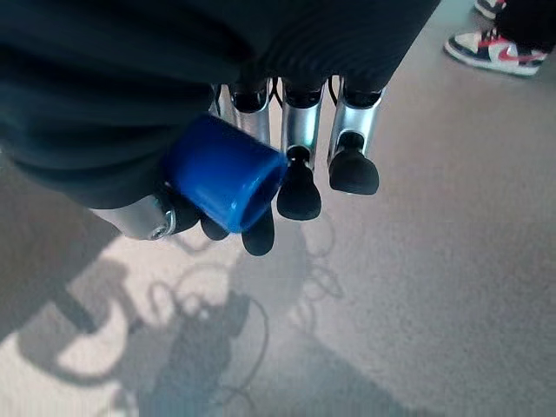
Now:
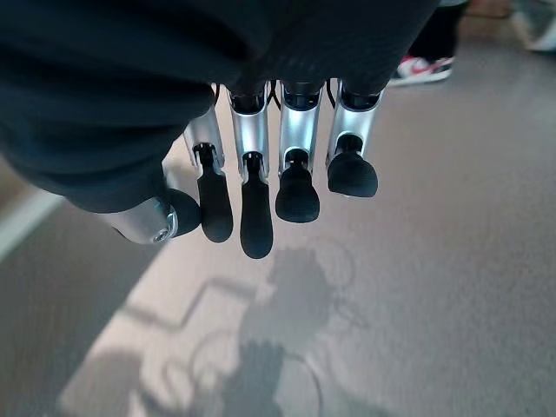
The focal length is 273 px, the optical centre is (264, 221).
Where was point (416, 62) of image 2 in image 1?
[506, 48]
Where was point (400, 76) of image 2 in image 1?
[487, 57]
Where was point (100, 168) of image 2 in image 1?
on the gripper
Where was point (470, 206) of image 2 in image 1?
[517, 211]
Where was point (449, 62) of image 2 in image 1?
[542, 58]
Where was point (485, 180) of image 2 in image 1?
[539, 190]
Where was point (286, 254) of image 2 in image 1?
hidden
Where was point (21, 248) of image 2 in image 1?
hidden
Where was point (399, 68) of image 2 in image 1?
[488, 48]
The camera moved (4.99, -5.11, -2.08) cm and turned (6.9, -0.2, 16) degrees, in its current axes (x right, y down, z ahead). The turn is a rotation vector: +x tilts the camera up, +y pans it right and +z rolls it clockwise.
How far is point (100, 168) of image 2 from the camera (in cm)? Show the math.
Same point in image 1: it moves with the camera, so can't triangulate
Depth by eye ≈ 6.3 cm
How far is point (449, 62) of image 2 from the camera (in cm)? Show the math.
Same point in image 1: (542, 58)
Lens distortion: too large to triangulate
Depth by eye ≈ 58.9 cm
